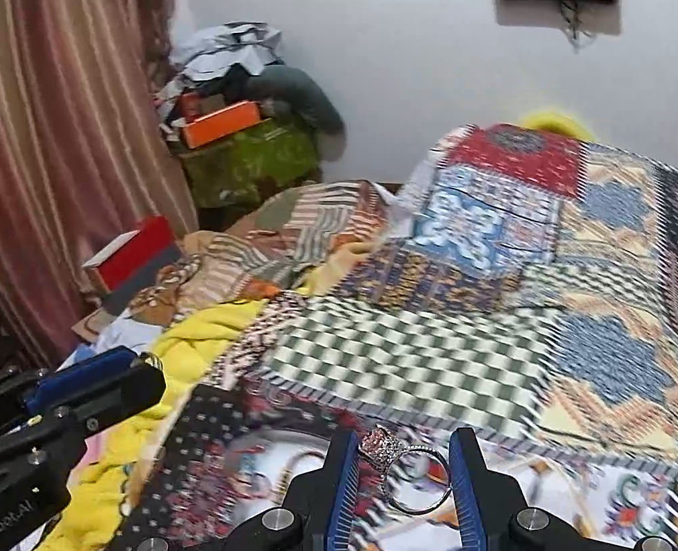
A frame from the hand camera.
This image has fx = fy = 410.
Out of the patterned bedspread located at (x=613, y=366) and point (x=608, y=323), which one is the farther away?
point (x=608, y=323)
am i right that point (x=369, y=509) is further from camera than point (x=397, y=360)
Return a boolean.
False
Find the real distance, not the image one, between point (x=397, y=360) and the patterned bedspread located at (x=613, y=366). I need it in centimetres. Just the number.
19.2
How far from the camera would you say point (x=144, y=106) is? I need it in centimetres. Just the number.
159.8
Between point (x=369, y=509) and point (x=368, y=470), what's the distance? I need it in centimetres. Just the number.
3.4
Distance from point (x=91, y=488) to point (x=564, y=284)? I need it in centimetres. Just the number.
65.5
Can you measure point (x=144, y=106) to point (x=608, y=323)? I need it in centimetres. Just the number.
187.7
